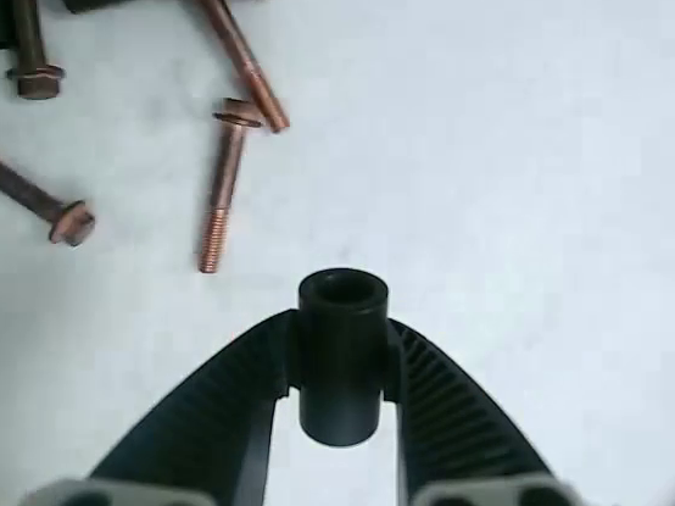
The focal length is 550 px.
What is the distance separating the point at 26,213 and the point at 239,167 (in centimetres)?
8.9

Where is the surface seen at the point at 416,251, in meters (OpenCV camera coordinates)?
(0.036, -0.001, 0.251)

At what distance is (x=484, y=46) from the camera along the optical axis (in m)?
0.24

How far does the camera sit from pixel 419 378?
0.361 feet

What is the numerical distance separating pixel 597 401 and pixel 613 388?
0.034ft

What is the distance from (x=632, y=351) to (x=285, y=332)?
21.6 cm

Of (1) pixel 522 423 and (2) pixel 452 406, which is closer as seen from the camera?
(2) pixel 452 406

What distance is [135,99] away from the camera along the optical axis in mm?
231

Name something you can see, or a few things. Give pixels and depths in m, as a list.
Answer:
- upright black sleeve (342, 351): 0.120 m

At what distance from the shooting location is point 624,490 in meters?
0.28

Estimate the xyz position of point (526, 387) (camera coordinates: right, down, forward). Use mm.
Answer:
(93, 66, 266)

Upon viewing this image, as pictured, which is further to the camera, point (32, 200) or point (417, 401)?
point (32, 200)

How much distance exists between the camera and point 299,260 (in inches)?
9.72

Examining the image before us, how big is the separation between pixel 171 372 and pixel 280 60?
5.70 inches

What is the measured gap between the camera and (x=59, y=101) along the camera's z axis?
0.748 ft

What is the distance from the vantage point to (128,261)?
0.789 feet

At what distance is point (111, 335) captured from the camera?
24.5 centimetres

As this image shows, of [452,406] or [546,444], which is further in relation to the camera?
[546,444]
